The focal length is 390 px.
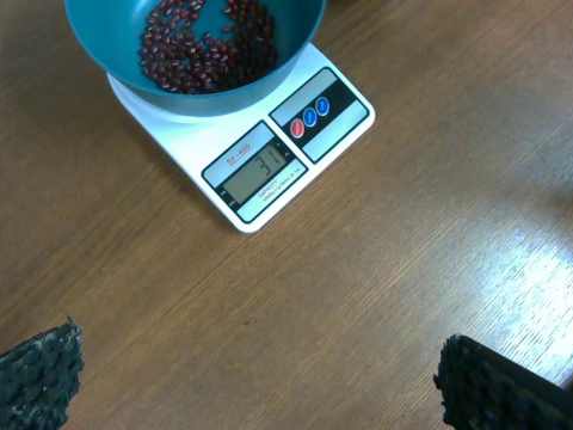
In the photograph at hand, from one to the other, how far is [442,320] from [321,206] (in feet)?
0.433

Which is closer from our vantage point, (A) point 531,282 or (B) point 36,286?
(B) point 36,286

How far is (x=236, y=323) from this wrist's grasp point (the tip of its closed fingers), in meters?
0.214

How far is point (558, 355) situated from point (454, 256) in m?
0.109

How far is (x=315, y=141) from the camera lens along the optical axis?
1.050 feet

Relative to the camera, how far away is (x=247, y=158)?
310 mm

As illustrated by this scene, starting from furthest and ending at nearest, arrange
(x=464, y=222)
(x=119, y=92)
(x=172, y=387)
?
1. (x=464, y=222)
2. (x=119, y=92)
3. (x=172, y=387)

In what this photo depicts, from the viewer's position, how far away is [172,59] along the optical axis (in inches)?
11.81

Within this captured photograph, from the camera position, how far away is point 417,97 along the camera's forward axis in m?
0.354

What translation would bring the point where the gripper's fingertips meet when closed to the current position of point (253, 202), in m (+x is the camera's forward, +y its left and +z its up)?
(0.210, 0.020, 0.044)

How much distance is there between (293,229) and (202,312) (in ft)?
0.320

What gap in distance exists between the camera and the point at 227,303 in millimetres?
303

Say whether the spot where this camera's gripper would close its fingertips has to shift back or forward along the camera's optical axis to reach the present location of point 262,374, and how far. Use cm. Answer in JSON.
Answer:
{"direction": "forward", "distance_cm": 19.9}

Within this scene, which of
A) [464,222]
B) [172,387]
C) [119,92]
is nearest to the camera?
[172,387]

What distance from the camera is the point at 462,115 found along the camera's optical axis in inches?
13.90

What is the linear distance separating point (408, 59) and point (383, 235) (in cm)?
16.8

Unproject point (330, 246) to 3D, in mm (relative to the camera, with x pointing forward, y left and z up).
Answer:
(319, -35, -26)

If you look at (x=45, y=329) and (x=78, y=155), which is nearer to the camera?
(x=45, y=329)

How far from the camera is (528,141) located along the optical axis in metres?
0.352

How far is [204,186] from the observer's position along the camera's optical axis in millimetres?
302

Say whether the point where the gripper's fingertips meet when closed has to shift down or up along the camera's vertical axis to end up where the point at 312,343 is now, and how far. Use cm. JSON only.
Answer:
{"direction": "down", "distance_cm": 6.5}

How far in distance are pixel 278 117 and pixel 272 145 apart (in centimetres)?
2.4

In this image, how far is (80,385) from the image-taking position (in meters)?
0.282

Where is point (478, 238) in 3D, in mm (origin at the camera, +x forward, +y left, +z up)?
(329, -159, -19)

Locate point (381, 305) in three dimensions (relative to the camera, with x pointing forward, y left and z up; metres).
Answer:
(0.311, -0.075, -0.072)

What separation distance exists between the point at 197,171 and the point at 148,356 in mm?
147
